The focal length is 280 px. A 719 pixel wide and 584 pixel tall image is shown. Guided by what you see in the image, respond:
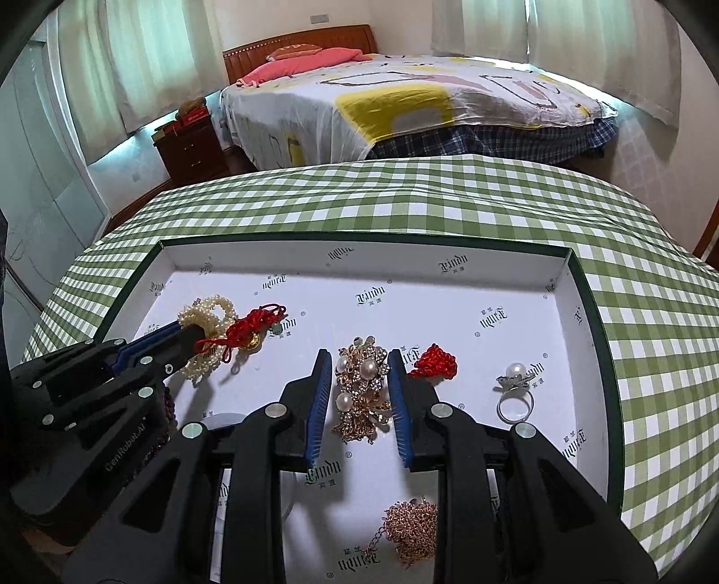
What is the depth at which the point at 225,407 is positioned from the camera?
0.137 metres

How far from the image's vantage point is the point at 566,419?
0.342 ft

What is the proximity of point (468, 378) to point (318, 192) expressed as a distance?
0.239 metres

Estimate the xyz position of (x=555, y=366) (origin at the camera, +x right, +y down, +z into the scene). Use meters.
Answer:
(0.111, 0.044, 0.125)

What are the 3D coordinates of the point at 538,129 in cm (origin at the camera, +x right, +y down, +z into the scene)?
(48.3, -43.5, 54.1)

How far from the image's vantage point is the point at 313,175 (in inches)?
12.91

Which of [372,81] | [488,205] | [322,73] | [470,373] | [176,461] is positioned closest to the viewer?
[176,461]

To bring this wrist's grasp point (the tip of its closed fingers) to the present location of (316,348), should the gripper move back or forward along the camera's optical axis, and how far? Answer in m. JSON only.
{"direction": "forward", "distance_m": 0.028}

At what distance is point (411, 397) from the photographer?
0.275 feet

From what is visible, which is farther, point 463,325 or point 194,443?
point 463,325

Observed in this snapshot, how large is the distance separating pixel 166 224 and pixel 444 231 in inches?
13.51

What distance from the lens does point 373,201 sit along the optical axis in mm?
233

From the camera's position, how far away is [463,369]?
13.6 cm

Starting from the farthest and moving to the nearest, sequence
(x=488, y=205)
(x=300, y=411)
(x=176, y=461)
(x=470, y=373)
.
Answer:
1. (x=488, y=205)
2. (x=470, y=373)
3. (x=300, y=411)
4. (x=176, y=461)

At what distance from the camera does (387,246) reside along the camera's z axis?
168mm

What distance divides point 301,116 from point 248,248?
0.397 m

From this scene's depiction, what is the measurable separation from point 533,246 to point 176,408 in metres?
0.244

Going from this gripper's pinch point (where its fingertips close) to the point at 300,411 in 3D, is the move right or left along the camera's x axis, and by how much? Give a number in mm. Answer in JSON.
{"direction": "left", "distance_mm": 19}

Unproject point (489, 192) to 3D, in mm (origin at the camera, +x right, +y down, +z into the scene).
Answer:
(148, -112, 279)

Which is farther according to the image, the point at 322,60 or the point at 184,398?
the point at 322,60

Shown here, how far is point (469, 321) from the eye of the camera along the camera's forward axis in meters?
0.154

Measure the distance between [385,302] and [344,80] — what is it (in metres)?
0.602

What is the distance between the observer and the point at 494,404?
0.121m

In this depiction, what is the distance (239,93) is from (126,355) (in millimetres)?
1568

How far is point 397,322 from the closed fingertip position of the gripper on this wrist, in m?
0.042

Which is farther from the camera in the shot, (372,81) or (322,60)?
(322,60)

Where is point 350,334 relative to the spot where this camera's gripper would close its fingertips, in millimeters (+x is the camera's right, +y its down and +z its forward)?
(-6, -11, 31)
